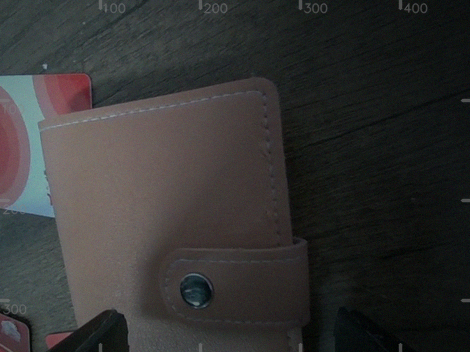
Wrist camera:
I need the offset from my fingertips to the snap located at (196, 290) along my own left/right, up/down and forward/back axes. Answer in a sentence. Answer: Relative to the gripper's fingertips, the snap located at (196, 290) is positioned 0.4 inches left, 0.4 inches up and 0.1 inches forward.
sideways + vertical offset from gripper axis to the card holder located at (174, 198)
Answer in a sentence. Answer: In its own frame, the gripper should go toward the card holder located at (174, 198) by 0.6 inches left and 1.3 inches up.
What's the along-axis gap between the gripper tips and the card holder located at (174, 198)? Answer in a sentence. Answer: The fingertips would draw level with the card holder located at (174, 198) after a forward move of 0.6 inches.
